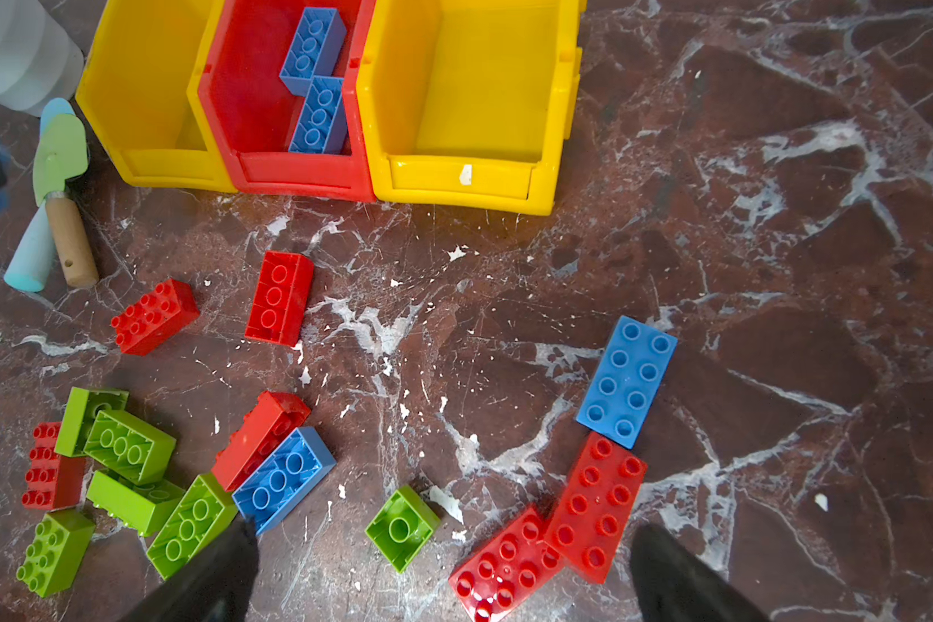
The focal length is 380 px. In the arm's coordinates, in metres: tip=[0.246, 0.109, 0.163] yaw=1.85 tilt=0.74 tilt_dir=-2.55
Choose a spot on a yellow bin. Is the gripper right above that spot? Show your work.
Yellow bin: at (428, 175)
Spot straight below the gripper: (500, 464)
Offset right in the picture ≈ -0.034 m
Offset up in the picture ≈ 0.170 m
Picture right, in the arm's axes = (cos(yaw), sin(yaw)) = (cos(1.85), sin(1.85)) = (-0.276, 0.961)
Picture up, in the arm's axes = (-sin(yaw), cos(yaw)) = (-0.961, -0.276)
Move = offset right · picture right + offset up · picture up = -0.034 · (-0.276, 0.961) + 0.170 · (-0.961, -0.276) = (-0.154, -0.080) m
Target = tip + move = (0.246, 0.109) + (-0.154, -0.080) = (0.092, 0.029) m
Length of the move = √((-0.154)² + (-0.080)²) = 0.174 m
Lined up (within 0.02 m)? 0.174 ≥ 0.02, so no
